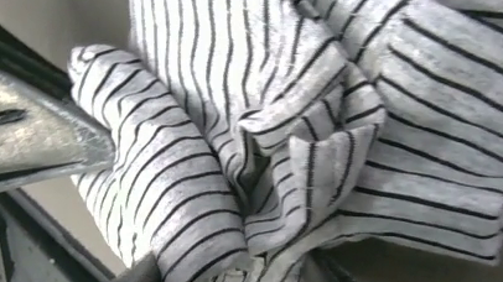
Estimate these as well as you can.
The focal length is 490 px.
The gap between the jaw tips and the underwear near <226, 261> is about 28 millimeters.
